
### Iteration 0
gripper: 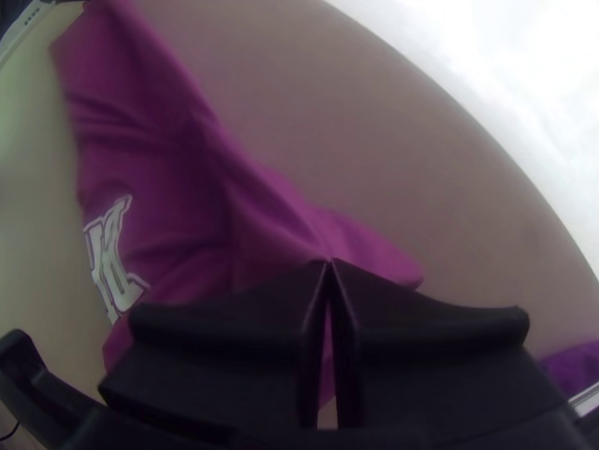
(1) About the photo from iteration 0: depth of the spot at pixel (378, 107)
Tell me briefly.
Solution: Estimated at 0.208 metres.

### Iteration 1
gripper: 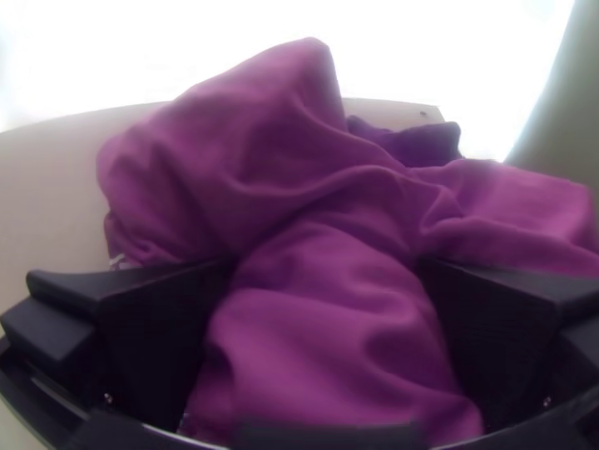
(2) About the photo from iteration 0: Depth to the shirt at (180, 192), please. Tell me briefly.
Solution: The depth is 0.196 metres.
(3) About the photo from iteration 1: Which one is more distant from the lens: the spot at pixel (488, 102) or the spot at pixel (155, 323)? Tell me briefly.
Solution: The spot at pixel (488, 102) is the more distant one.

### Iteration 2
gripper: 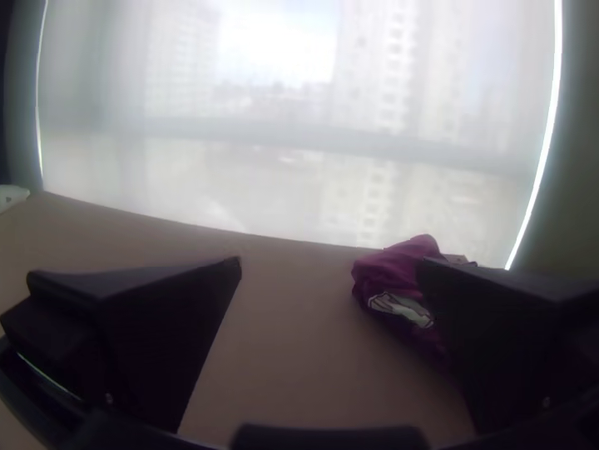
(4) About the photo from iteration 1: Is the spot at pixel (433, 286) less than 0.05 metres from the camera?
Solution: Nope.
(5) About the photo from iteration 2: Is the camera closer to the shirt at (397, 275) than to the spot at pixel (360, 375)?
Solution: Nope.
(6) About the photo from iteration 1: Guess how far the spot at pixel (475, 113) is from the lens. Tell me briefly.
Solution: 0.437 metres or so.
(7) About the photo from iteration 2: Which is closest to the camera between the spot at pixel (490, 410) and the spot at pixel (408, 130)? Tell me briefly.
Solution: The spot at pixel (490, 410) is nearer.
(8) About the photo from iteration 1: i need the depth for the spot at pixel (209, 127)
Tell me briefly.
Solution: Roughly 0.100 metres.
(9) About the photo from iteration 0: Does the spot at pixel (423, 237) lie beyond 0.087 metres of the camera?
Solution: Yep.
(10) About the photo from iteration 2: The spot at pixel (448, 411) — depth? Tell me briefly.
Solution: Looks like 0.233 metres.
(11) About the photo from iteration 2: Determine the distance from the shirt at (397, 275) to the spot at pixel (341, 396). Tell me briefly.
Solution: About 0.183 metres.
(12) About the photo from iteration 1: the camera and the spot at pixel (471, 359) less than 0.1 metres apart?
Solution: Yep.
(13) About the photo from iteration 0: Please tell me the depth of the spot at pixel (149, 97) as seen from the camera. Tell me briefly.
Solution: Approximately 0.202 metres.
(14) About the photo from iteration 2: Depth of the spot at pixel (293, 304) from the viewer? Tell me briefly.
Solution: Roughly 0.400 metres from the viewpoint.
